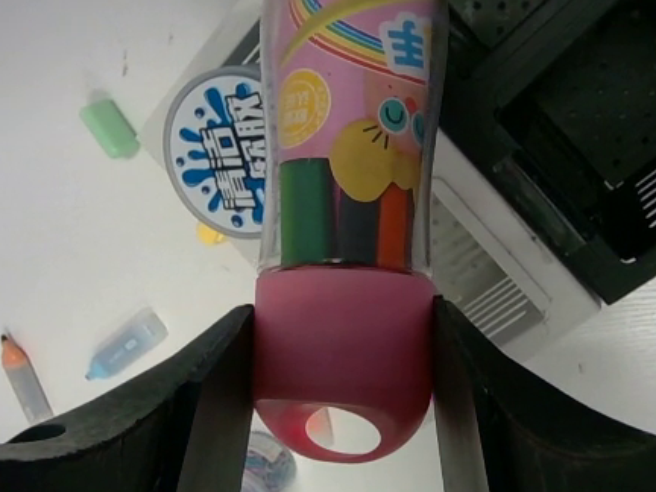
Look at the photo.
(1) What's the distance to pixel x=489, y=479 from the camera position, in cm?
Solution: 7.5 cm
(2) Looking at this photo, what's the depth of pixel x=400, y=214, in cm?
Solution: 13.6 cm
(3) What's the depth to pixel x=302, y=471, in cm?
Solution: 48.8 cm
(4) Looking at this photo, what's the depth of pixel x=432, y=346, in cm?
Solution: 13.7 cm
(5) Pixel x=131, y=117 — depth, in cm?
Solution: 43.4 cm
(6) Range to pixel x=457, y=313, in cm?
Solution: 12.9 cm
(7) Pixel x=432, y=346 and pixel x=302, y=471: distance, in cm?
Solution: 38.8 cm
